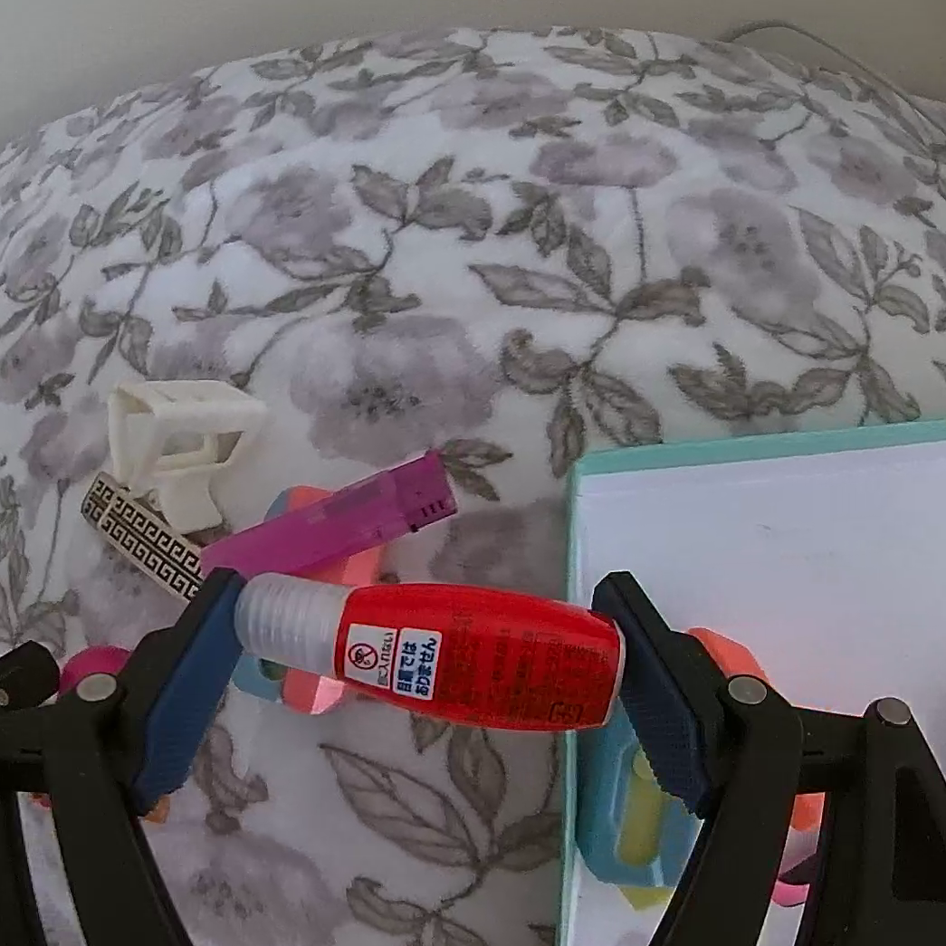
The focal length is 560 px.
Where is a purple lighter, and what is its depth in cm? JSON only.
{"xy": [372, 512], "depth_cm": 15.7}
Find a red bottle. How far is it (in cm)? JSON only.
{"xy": [448, 651], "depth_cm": 8.6}
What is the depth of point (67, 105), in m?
0.416
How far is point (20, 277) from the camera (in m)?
0.301
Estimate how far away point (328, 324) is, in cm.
21.0
